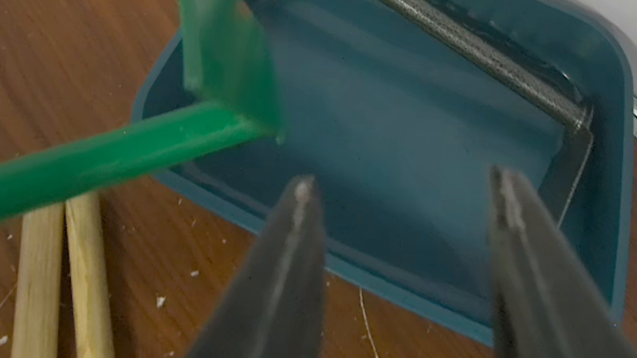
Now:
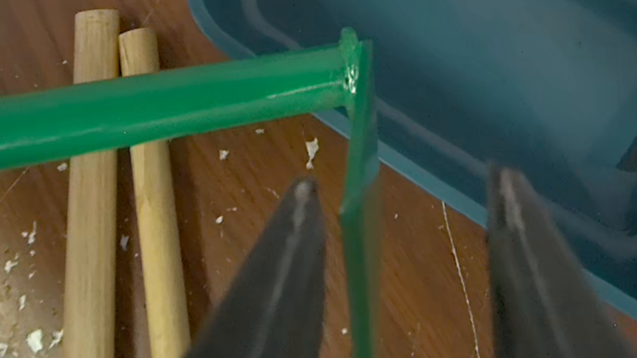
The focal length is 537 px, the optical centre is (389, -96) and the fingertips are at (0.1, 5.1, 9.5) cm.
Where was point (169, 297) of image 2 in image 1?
out of view
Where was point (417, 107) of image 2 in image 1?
[334, 228]
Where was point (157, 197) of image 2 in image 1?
[98, 346]
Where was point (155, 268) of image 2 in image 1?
out of view
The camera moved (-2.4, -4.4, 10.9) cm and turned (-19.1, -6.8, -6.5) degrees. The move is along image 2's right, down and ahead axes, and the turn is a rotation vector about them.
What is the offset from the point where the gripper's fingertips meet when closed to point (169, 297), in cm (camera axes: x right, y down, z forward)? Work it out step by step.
Same point in image 1: out of view, so can't triangulate
Depth ≈ 28.5 cm
Right of the camera ≈ -11.8 cm
Down from the camera ≈ 19.5 cm
Offset = (right, down, depth) − fingertips = (-11.8, 19.5, 28.5) − (0.1, 5.1, 9.5) = (-11.9, 14.4, 19.0) cm
Is that point where the fingertips would close? no
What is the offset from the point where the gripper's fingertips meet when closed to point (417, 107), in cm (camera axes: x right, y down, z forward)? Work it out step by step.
Same point in image 1: (334, 228)
Lens distortion: small, but non-square pixels can throw off triangulation
Depth ≈ 35.1 cm
Right of the camera ≈ 1.8 cm
Down from the camera ≈ 12.3 cm
Offset = (right, down, depth) − fingertips = (1.8, 12.3, 35.1) − (0.1, 5.1, 9.5) = (1.7, 7.2, 25.6) cm
Is that point where the fingertips would close? no
